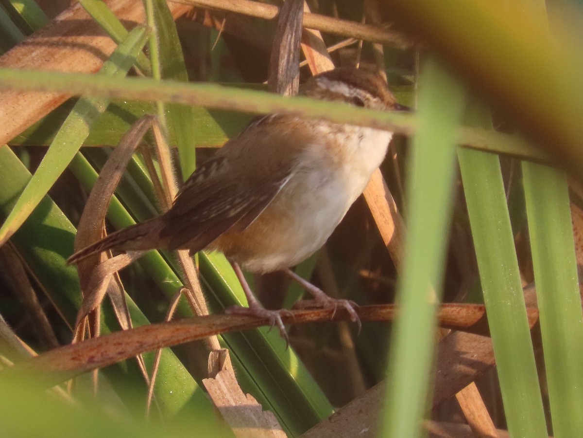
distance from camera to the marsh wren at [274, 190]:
0.271 m.
